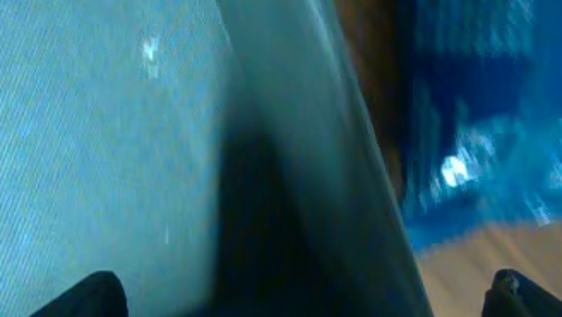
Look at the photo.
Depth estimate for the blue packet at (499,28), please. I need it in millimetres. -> 118 mm.
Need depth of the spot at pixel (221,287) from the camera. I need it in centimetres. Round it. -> 15 cm.
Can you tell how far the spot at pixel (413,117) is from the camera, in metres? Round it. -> 0.14 m.
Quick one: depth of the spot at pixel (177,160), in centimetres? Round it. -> 14 cm.
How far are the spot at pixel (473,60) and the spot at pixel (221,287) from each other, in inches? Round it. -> 3 in.
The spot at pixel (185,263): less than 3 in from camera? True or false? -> False.
